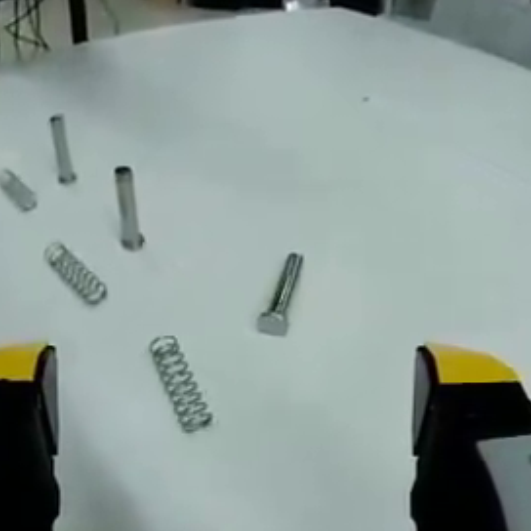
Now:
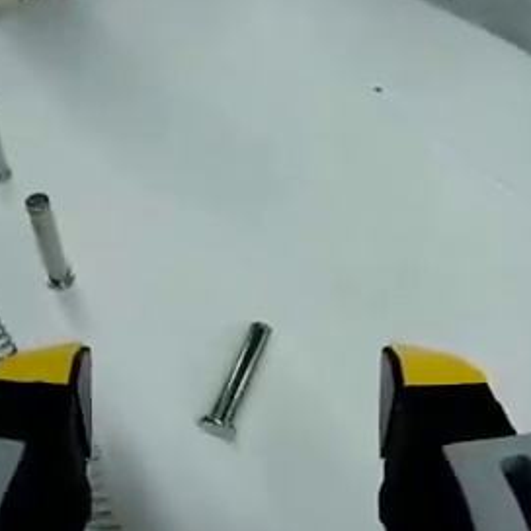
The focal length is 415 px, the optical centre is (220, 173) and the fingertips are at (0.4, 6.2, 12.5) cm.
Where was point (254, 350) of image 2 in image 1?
[294, 268]
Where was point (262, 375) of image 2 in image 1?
[302, 288]
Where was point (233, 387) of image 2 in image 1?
[282, 292]
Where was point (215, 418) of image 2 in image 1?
[273, 313]
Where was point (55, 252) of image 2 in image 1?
[132, 218]
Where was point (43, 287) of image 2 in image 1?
[120, 249]
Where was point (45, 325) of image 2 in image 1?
[123, 278]
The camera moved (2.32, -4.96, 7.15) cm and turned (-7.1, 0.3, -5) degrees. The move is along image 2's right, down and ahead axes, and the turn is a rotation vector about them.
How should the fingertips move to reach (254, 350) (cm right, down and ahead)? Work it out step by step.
Same point in image 1: (294, 268)
Lens distortion: large, but it mostly cancels out here
Without the rotation = (294, 268) rotated by (7.1, -0.3, 5) degrees = (284, 221)
Parallax in y = 221 - 350 = -129 px
Pixels from centre = 221 - 173 = 48 px
Depth = (focal length * move down - pixels from centre * move ahead) / parallax = (415 * (-4.96) - 48 * 7.15) / (-129) = (-2058.4 - 343.2) / (-129) = -2401.6 / (-129) = 18.6 cm
Right of the camera ≈ 1.7 cm
Down from the camera ≈ 8.5 cm
From the fingertips = (right, down, depth) - fingertips = (1.7, 8.5, 18.6) - (0.4, 6.2, 12.5) = (1.3, 2.3, 6.1) cm
Between the fingers? no
